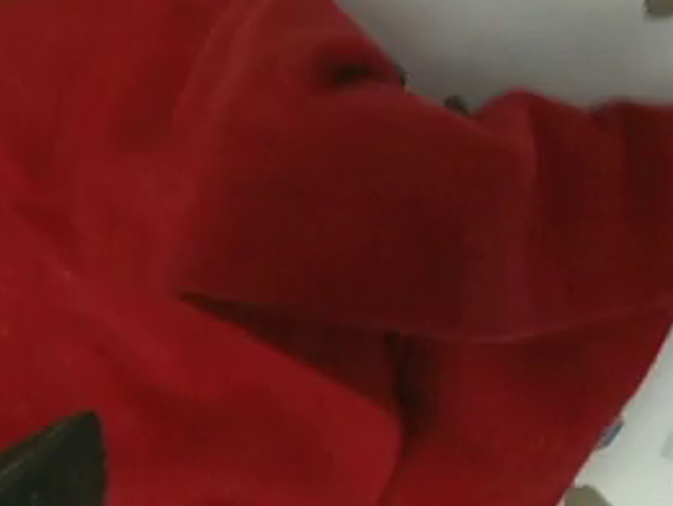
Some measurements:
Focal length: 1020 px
The camera's distance to the spot at pixel (109,130) comes out to 223 millimeters.
Checking the spot at pixel (645,318) against the spot at pixel (179,378), the one with less depth is the spot at pixel (645,318).
In this image, the depth of the spot at pixel (125,262) is roughly 236 millimeters.
The camera sees the spot at pixel (318,125) at a depth of 183 millimeters.
